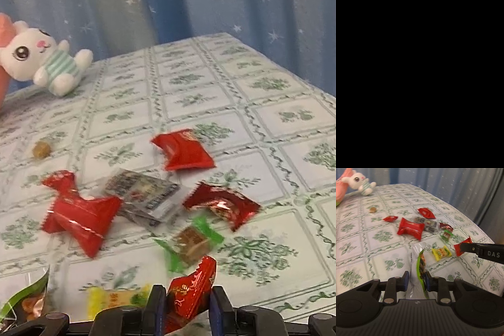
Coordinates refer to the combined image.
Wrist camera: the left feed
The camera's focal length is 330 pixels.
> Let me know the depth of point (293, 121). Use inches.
13.8 inches.
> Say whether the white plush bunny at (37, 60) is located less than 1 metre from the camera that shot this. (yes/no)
Yes.
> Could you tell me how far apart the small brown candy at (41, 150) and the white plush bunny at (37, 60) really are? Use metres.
0.240 metres.
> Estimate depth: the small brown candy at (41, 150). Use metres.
0.405 metres.
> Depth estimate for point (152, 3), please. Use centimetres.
73.8 centimetres.
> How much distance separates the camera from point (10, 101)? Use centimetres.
70.0 centimetres.
